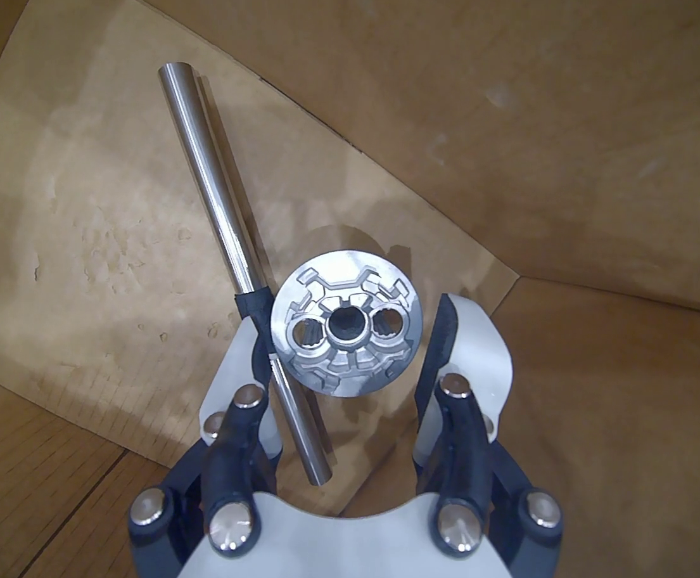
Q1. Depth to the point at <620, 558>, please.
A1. 73 mm

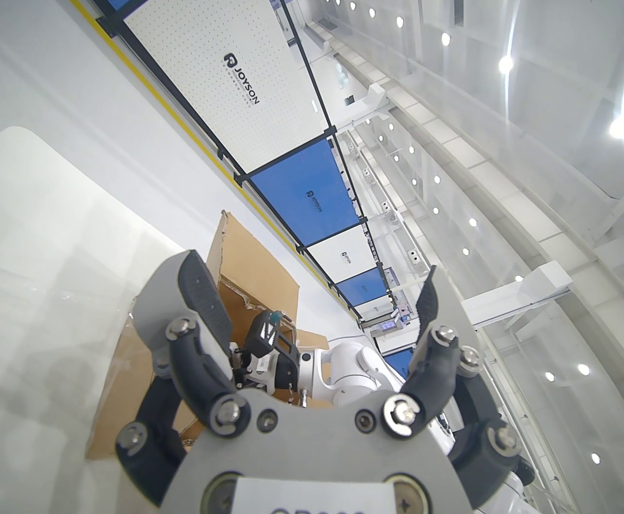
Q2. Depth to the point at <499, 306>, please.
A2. 6010 mm

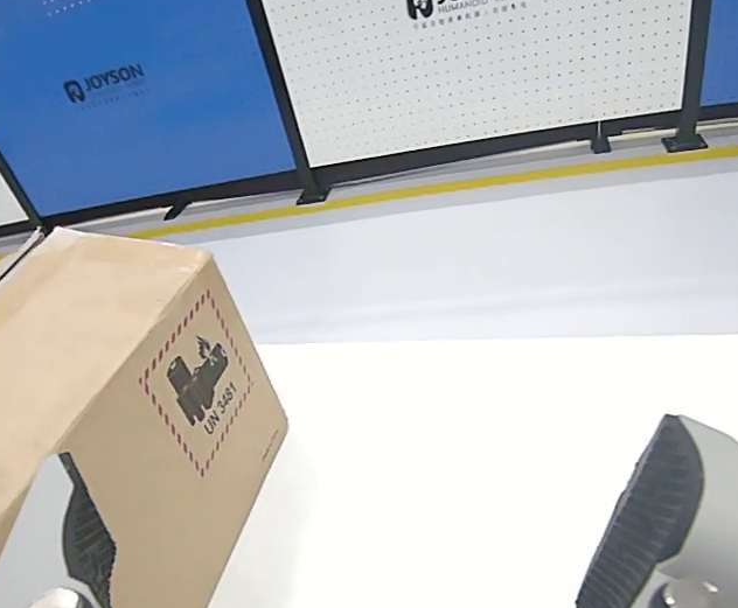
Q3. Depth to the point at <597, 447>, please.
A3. 381 mm

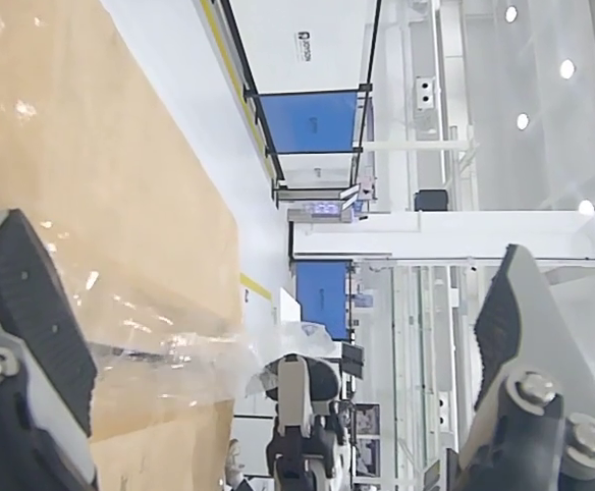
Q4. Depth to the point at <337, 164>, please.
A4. 5902 mm

